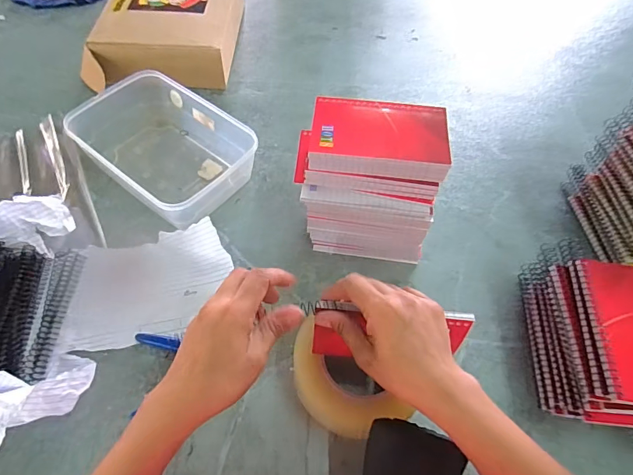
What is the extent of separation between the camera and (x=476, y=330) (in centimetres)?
48.5

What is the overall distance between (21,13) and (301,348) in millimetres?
878

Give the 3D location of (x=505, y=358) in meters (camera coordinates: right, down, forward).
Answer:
(0.204, 0.132, 0.469)

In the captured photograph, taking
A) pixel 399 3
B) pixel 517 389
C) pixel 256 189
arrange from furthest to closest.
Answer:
1. pixel 399 3
2. pixel 256 189
3. pixel 517 389

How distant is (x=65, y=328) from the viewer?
0.465 meters

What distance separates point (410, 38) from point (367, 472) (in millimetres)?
752

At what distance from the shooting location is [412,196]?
434 mm

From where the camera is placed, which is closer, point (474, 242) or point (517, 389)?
point (517, 389)

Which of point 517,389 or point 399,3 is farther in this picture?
point 399,3

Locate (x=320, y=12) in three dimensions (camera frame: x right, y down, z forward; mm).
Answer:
(8, -449, 857)

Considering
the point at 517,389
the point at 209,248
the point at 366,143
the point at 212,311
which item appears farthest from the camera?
the point at 209,248

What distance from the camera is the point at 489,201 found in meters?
0.598

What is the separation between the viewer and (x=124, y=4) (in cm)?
70.4

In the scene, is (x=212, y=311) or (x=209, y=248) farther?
(x=209, y=248)

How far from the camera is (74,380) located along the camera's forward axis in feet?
1.271

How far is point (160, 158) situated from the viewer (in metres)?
0.608

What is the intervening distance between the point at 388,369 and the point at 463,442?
0.237ft

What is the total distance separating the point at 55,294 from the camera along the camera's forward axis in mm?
481

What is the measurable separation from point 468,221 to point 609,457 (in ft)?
0.954

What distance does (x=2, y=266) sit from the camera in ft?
1.466

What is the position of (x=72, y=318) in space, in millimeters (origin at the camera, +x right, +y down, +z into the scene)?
(-278, 92, 473)

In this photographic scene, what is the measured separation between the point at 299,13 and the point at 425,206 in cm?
60.1

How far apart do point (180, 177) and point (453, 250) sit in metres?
0.378
